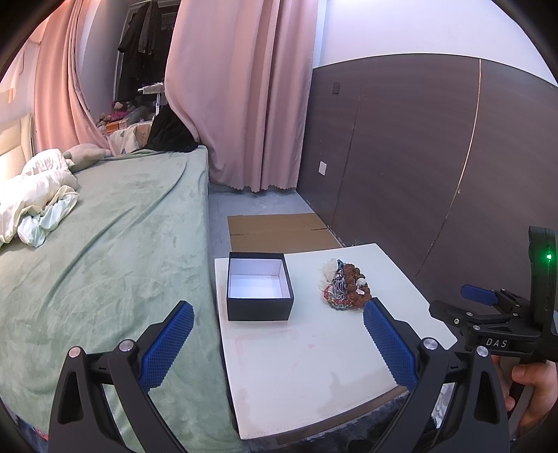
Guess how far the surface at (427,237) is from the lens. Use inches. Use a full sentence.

The camera sees the surface at (427,237) at a depth of 28.8 in.

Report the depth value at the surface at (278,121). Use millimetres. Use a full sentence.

Seen from the camera, the surface at (278,121) lies at a depth of 1533 mm.

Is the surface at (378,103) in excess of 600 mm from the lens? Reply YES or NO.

YES.

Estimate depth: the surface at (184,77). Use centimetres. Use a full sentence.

The camera is separated from the surface at (184,77) by 107.6 cm.

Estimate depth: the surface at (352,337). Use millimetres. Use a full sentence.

Relative to the camera, the surface at (352,337) sits at a depth of 332 mm.

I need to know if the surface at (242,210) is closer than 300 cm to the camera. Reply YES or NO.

YES.

